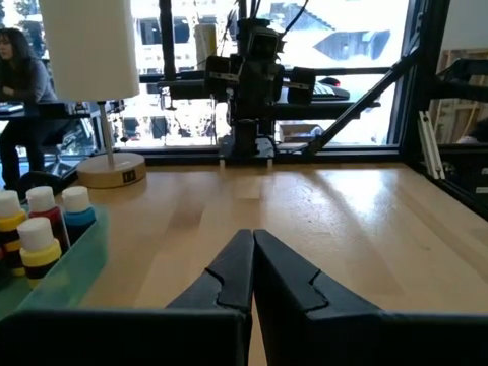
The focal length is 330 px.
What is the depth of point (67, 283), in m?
0.32
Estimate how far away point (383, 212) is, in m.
0.51
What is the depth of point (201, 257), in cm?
41.8
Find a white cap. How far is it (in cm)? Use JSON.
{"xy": [35, 229], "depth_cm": 29.2}
